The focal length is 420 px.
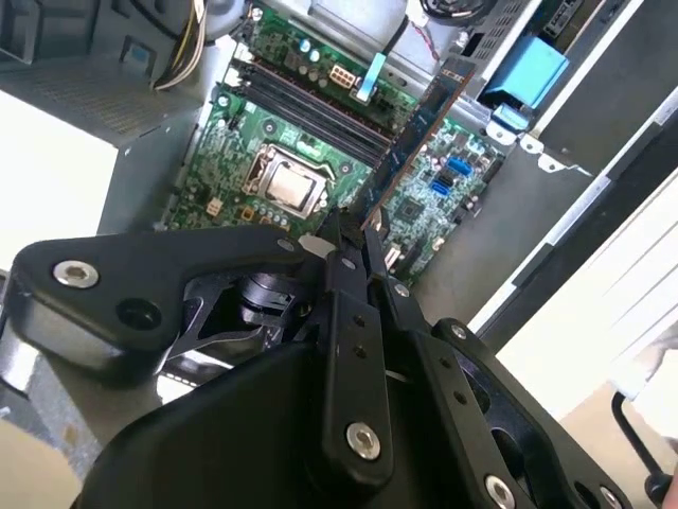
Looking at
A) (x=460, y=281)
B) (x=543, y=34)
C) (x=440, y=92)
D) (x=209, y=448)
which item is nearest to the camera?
(x=209, y=448)

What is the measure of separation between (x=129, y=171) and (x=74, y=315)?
0.757 ft

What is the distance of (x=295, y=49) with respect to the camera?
1.086ft

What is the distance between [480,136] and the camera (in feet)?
1.202

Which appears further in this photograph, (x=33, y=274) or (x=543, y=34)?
(x=543, y=34)

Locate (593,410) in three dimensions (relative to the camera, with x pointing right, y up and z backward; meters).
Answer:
(0.808, -0.496, -1.309)

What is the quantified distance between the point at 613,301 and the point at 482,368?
0.460m

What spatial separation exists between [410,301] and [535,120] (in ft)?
0.505

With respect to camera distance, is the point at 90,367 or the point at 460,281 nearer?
the point at 90,367

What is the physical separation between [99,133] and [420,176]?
0.837 ft

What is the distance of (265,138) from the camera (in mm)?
367

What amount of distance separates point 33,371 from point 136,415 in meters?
0.018

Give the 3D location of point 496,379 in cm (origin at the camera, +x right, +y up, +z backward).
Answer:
(3.9, -3.0, -10.1)

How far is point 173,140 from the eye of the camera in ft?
1.072

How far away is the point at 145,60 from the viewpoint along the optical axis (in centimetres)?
34.8

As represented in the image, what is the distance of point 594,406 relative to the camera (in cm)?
129.7

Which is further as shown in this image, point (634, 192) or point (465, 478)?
point (634, 192)

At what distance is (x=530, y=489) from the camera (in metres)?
0.084

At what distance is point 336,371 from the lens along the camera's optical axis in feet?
0.240

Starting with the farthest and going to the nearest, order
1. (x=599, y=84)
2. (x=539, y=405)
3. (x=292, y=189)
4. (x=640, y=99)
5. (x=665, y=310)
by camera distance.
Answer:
(x=665, y=310)
(x=292, y=189)
(x=599, y=84)
(x=640, y=99)
(x=539, y=405)

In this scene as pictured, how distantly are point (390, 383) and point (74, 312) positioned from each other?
6.0 centimetres

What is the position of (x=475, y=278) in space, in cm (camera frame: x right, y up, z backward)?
(11.0, -2.0, -33.5)

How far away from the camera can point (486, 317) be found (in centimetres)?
26.6
